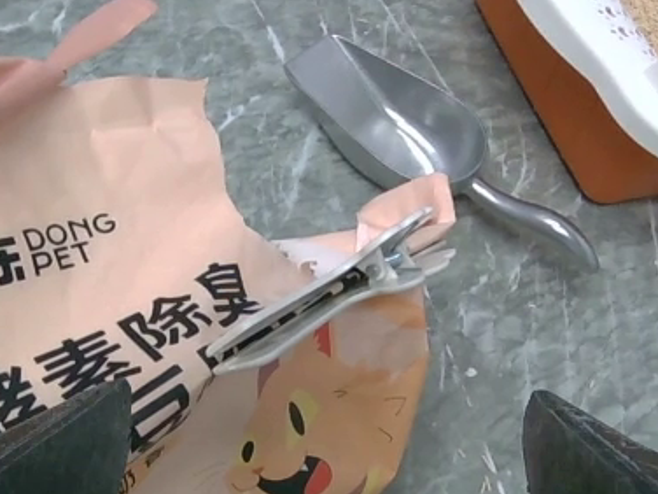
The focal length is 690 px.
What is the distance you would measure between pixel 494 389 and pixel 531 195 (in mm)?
152

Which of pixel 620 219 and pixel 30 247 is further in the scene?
pixel 620 219

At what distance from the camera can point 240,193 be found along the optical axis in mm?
433

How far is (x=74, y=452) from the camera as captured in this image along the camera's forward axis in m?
0.118

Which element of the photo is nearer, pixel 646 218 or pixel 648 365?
pixel 648 365

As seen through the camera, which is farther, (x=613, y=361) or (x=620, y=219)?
(x=620, y=219)

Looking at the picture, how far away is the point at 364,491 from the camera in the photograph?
283mm

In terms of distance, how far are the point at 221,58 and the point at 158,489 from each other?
1.128ft

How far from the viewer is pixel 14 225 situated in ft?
0.650

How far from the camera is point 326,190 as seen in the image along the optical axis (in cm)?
44.8

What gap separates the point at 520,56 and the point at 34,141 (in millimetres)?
399

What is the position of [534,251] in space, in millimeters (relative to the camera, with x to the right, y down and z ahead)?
(138, 3, 457)

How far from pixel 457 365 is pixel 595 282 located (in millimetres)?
124

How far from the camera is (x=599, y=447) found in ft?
0.335

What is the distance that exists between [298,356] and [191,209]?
0.071m

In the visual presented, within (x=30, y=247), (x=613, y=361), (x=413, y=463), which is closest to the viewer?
(x=30, y=247)

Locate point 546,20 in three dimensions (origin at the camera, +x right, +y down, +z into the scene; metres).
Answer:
(0.130, -0.134, 0.417)

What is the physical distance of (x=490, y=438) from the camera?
38.2 cm

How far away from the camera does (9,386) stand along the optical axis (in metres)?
0.185

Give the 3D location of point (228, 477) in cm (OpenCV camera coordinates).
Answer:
(-3.6, 8.2, 23.9)

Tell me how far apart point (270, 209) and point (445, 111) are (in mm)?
133

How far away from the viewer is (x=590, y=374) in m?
0.417

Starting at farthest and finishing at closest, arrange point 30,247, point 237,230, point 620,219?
point 620,219
point 237,230
point 30,247
